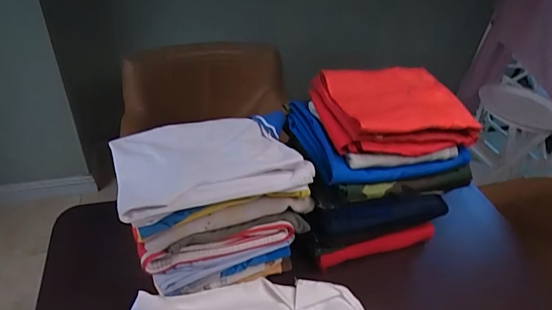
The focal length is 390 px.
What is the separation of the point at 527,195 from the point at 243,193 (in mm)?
1357

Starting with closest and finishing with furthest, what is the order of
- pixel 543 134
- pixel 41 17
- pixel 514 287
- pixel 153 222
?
1. pixel 153 222
2. pixel 41 17
3. pixel 514 287
4. pixel 543 134

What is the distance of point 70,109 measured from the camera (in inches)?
66.84

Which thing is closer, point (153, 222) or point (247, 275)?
point (153, 222)

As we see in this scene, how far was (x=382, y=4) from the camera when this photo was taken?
560 millimetres

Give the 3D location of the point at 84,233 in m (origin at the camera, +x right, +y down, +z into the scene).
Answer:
(-0.399, 0.164, 0.813)

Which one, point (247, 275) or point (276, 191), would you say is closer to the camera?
point (276, 191)

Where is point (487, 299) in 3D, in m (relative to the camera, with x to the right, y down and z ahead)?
(0.911, 0.622, 1.677)

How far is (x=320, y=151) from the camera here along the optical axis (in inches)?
25.97

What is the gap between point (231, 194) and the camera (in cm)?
56.7

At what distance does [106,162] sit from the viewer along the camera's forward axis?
1815mm

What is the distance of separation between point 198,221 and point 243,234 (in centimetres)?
9.0

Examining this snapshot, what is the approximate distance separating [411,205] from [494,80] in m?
2.259

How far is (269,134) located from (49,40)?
1213 millimetres

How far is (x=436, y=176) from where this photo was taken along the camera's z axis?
706mm

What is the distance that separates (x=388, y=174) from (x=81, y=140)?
1.580 m

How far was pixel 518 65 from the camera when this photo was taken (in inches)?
97.66

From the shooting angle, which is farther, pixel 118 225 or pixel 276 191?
pixel 118 225

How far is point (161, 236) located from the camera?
58.8cm

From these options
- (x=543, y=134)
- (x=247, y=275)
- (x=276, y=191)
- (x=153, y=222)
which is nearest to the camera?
(x=153, y=222)

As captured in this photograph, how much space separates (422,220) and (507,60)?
220.7 cm

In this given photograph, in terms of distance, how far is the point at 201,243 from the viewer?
0.617 meters

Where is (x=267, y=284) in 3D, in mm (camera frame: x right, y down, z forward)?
(-16, 241, 724)
